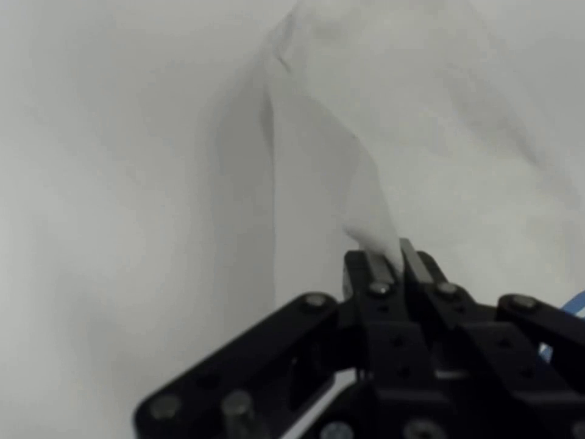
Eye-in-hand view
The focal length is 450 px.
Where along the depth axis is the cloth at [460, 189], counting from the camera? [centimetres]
25.5
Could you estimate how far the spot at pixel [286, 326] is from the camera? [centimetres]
10.9
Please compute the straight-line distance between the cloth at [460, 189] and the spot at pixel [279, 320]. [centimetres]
17.9
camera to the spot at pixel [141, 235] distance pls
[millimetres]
238
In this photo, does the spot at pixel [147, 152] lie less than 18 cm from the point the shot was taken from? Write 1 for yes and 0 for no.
0
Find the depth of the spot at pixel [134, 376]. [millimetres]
238
